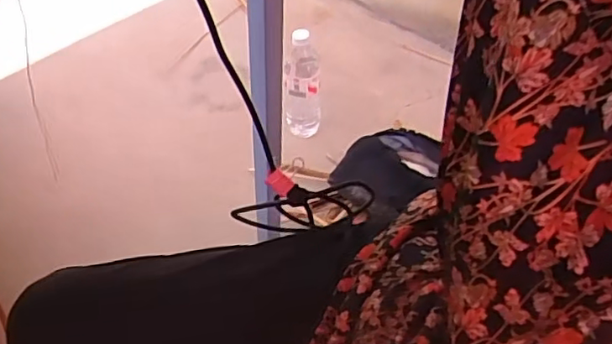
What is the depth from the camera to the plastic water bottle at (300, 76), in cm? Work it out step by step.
Opposite edges: (303, 28), (303, 138)
True size across the line of sight ≈ 21.3 cm
Size in the image = 138 - 28 = 110 px
Focal length ≈ 590 px
Depth = focal length * true size / size in the image = 590 * 21.3 / 110 = 114.2 cm
